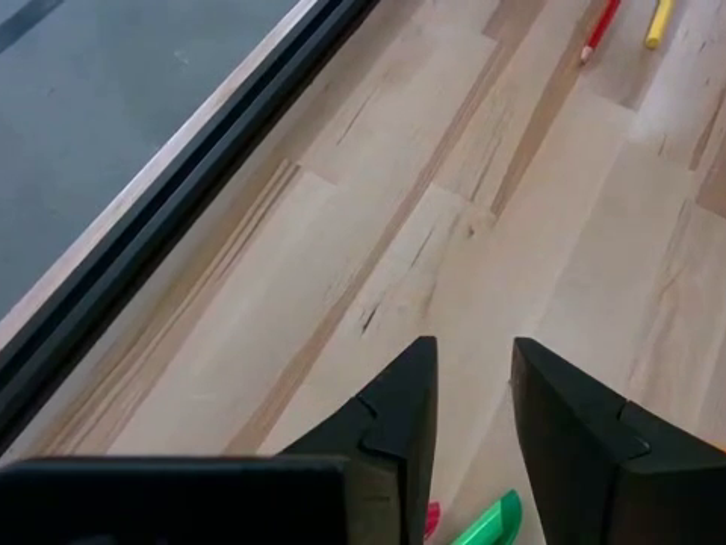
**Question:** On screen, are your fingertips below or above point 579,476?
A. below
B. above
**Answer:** B.

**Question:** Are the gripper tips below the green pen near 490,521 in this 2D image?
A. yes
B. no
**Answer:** B.

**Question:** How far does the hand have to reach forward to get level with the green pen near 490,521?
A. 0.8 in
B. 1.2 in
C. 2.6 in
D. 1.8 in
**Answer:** C.

